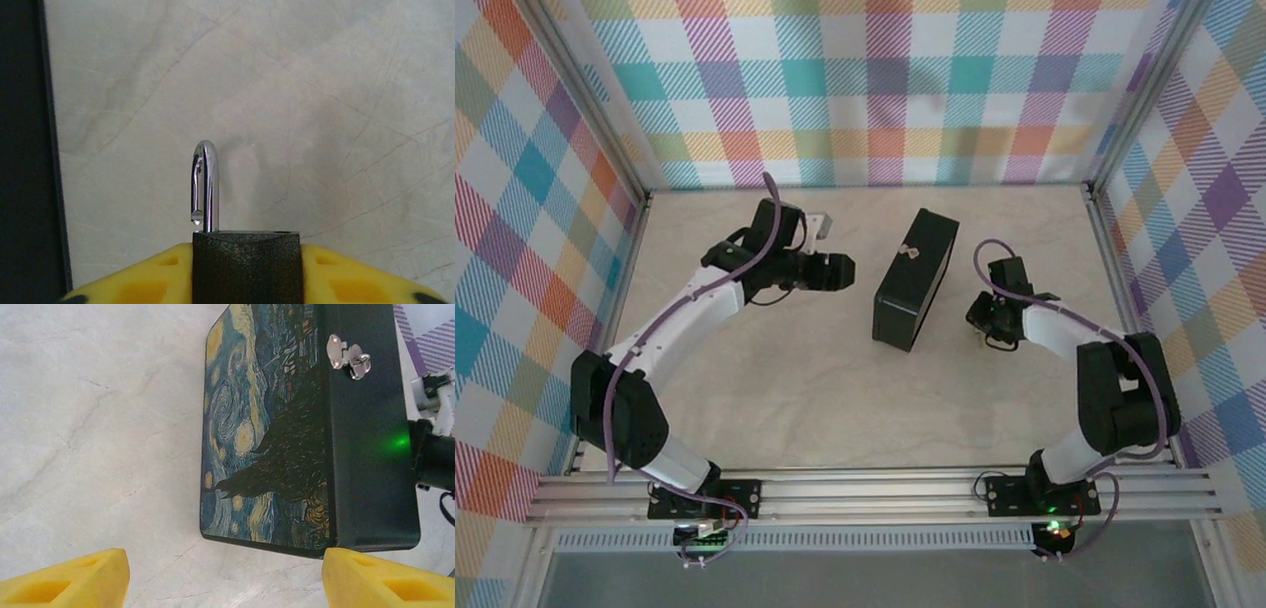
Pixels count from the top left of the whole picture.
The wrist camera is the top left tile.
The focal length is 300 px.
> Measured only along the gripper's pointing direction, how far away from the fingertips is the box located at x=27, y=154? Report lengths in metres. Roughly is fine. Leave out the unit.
0.07
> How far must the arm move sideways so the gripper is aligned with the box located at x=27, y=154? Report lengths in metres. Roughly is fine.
left by 0.12
